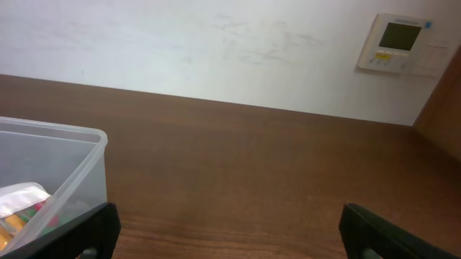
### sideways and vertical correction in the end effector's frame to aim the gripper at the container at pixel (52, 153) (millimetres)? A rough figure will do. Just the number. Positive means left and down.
206, 67

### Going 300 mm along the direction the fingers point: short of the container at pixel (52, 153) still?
No

